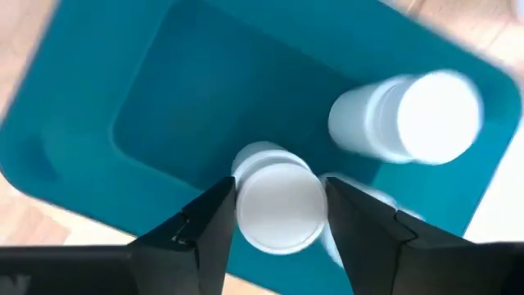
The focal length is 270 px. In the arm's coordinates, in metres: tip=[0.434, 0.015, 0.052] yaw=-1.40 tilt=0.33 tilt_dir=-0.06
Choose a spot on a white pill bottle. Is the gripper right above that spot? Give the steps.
White pill bottle: at (278, 204)
Spot straight below the gripper: (286, 191)
Error right in the image: about -0.004 m
Error up in the image: about -0.003 m
Image right, in the arm's axes = (cos(yaw), sin(yaw)) = (cos(-1.40), sin(-1.40)) = (0.170, -0.985)
Image up, in the arm's axes = (-sin(yaw), cos(yaw)) = (0.985, 0.170)
Move = error right * image right + error up * image up = -0.004 * (0.170, -0.985) + (-0.003) * (0.985, 0.170) = (-0.004, 0.003) m
Target = tip + move = (0.434, 0.015) + (-0.004, 0.003) = (0.430, 0.018) m
Length of the move = sqrt((-0.004)^2 + 0.003^2) = 0.005 m
Lined up (within 0.02 m)? 0.005 < 0.02, so yes
